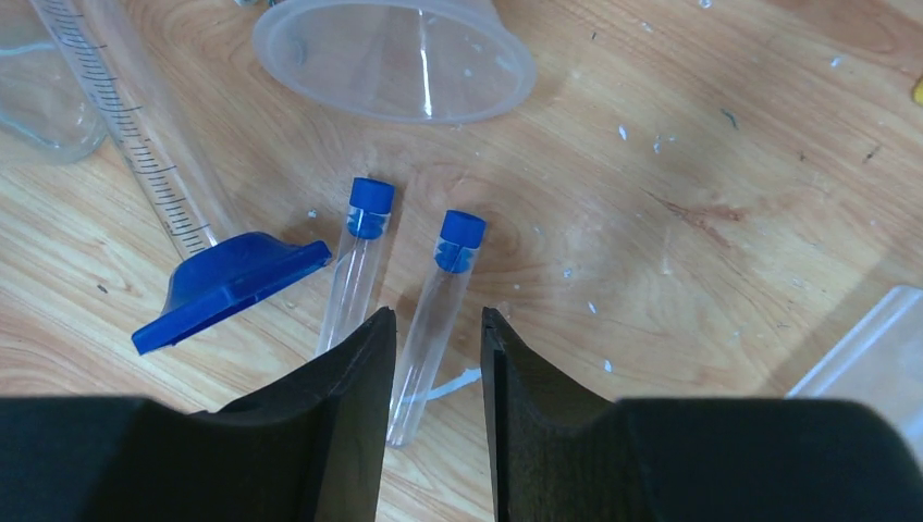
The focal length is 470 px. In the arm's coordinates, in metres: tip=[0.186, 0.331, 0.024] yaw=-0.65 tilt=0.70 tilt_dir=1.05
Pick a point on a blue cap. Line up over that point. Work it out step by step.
Blue cap: at (373, 193)
Going straight down, the gripper lands at: (441, 313)
Gap right in the picture ≈ -0.018 m
Gap up in the picture ≈ 0.039 m
Picture right, in the arm's axes = (cos(yaw), sin(yaw)) = (cos(-0.65), sin(-0.65)) = (0.796, -0.605)
Picture up, in the arm's axes = (-sin(yaw), cos(yaw)) = (0.605, 0.796)
Move = gap right * picture right + gap up * picture up = -0.018 * (0.796, -0.605) + 0.039 * (0.605, 0.796) = (0.009, 0.042) m
Goal = tip + move = (0.186, 0.331) + (0.009, 0.042) = (0.195, 0.373) m
Length of the move = sqrt(0.009^2 + 0.042^2) = 0.043 m
Lined up before the move (within 0.02 m)? 0.043 >= 0.02, so no
